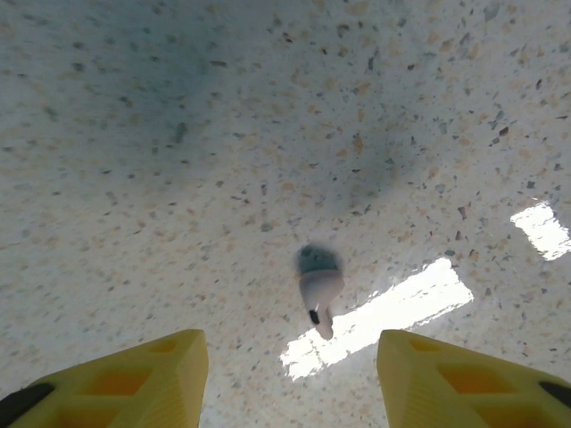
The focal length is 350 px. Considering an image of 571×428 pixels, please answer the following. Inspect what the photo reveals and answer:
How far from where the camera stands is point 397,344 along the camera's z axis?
0.260ft

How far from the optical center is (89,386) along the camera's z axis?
6.5 cm

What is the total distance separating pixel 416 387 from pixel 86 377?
2.50 inches

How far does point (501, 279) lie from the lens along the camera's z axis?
0.12 metres

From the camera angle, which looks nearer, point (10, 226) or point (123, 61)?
point (123, 61)

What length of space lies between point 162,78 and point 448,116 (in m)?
0.09

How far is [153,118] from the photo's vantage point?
11.7 centimetres

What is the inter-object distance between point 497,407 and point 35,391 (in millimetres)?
80

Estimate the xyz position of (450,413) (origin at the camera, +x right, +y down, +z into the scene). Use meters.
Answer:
(0.026, 0.031, 0.055)

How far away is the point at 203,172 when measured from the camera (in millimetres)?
123

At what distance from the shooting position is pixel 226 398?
0.16 meters

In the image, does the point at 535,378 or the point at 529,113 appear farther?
the point at 529,113

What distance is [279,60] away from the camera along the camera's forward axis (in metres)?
0.11

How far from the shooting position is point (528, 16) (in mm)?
95

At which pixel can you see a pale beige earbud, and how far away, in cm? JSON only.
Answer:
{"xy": [318, 286], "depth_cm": 12.2}

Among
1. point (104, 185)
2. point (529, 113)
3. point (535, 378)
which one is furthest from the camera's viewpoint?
point (104, 185)

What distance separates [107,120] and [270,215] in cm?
6.5

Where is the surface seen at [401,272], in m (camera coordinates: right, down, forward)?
(0.042, 0.020, 0.129)
